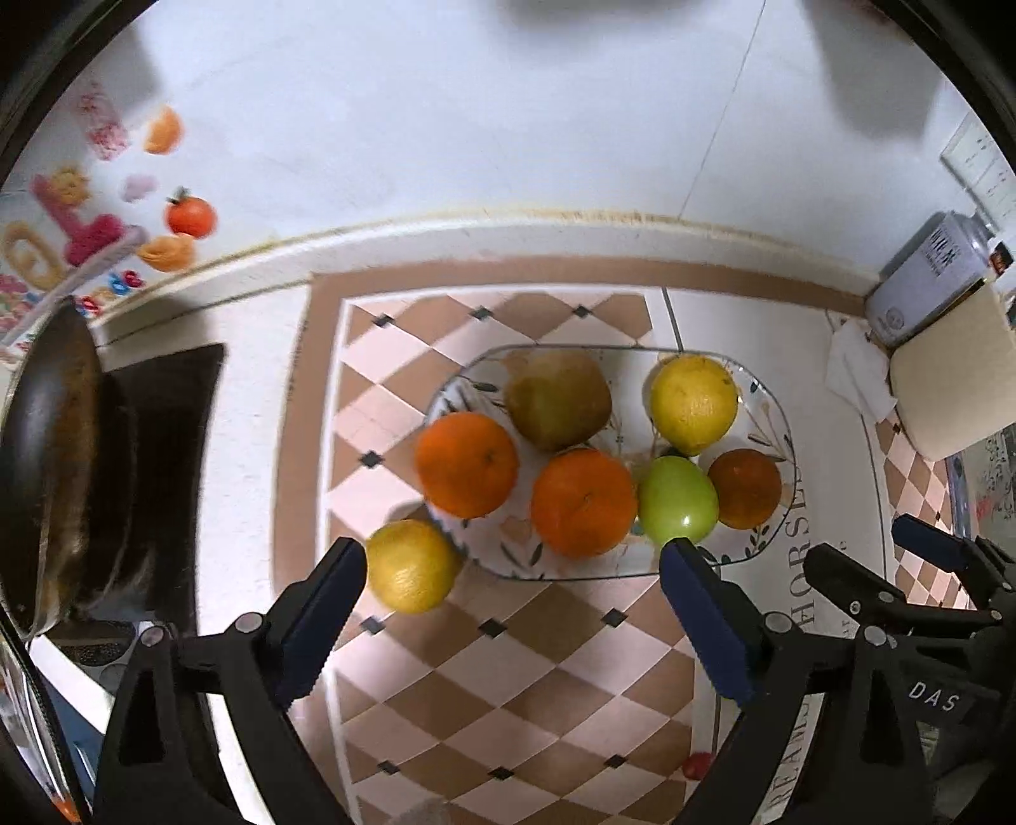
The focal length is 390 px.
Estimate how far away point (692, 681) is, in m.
0.222
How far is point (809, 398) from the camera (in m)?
0.295
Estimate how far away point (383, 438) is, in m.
0.278
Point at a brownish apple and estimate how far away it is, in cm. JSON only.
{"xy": [557, 399], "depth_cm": 21.9}
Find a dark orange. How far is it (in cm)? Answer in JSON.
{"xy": [745, 488], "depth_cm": 21.1}
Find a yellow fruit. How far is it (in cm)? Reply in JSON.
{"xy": [412, 565], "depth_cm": 20.2}
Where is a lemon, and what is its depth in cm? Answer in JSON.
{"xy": [693, 404], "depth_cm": 22.7}
